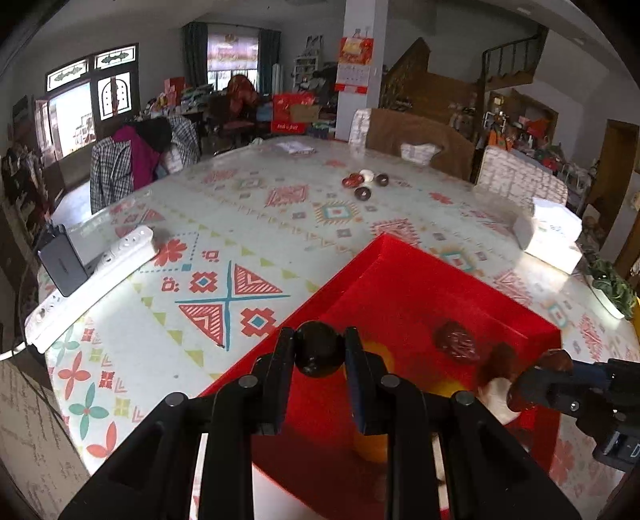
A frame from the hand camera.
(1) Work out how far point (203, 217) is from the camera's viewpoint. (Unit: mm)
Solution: Point (203, 217) sits about 321 mm away.
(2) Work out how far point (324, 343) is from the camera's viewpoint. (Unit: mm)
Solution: Point (324, 343) sits about 110 mm away.
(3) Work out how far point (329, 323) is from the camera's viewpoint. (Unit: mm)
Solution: Point (329, 323) sits about 200 mm away.
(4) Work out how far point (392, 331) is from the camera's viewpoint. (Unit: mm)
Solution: Point (392, 331) sits about 196 mm away.
